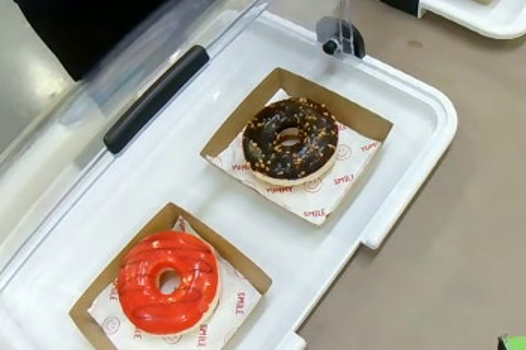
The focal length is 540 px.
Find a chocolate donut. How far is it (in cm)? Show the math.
Pixel: (290, 141)
Edge pixels: (244, 141), (337, 141)
Size in pixels = 337 - 244 = 93 px
Actual size: about 9.0 cm
Distance from the camera = focal length * actual size / size in pixels = 540 * 9.0 / 93 = 52.3 cm
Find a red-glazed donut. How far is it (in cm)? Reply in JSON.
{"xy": [160, 313], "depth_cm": 43.8}
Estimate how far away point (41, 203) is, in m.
0.32
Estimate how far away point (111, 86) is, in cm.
35.9
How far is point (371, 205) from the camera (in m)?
0.50
